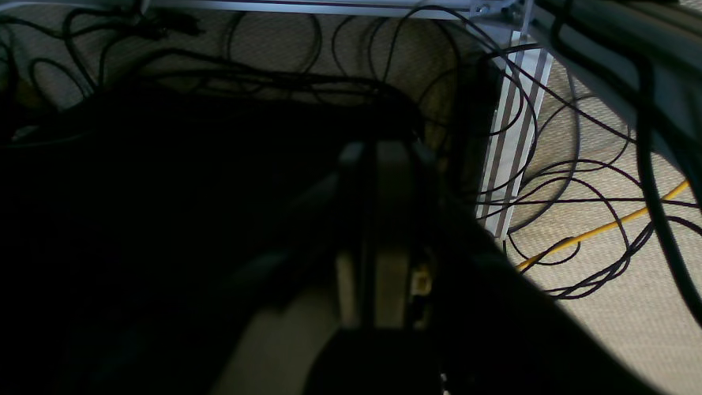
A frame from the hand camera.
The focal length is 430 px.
is the spot at (662, 365) closer than 40 centimetres to the camera
Write 1 for yes and 0 for no.
=> 0
distance from camera to the spot at (275, 15)?
=> 59.8 centimetres.
Depth order question: does the spot at (0, 24) come after the spot at (649, 16) going away from the camera? Write 1 for yes and 0 for no.
=> 1
Any idea how far the spot at (275, 15) is from the spot at (662, 365)?
=> 112.3 centimetres.
the depth at the spot at (167, 3)?
=> 54.4 centimetres.
How far is it from the spot at (0, 24) over to the spot at (649, 16)?
=> 76.6 centimetres.
For this image, determine the depth of the spot at (48, 64).
=> 65.1 centimetres.
